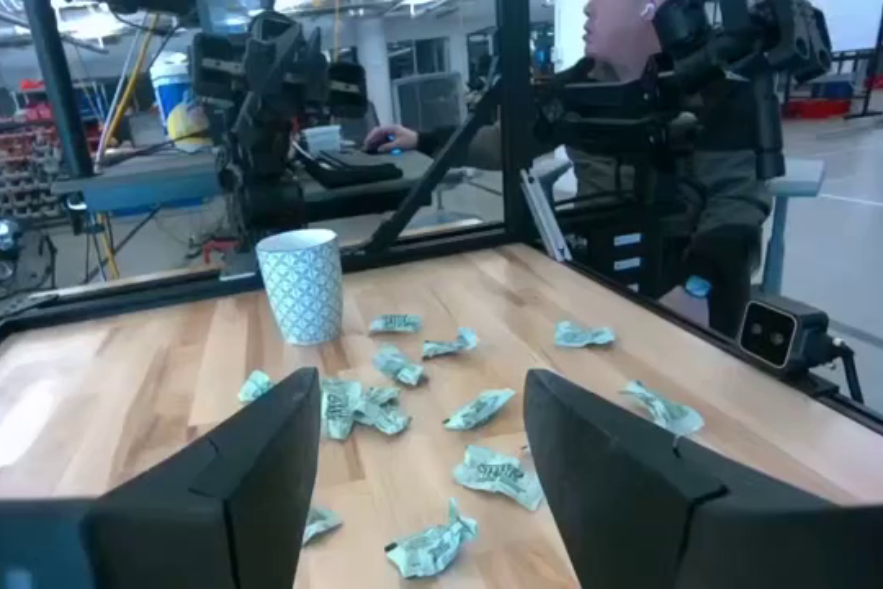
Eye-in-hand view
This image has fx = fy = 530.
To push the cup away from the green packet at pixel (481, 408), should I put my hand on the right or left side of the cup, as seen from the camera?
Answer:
Right.
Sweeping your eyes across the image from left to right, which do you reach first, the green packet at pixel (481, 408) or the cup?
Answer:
The cup.
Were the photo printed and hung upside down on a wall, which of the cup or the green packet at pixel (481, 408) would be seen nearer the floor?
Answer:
The cup.
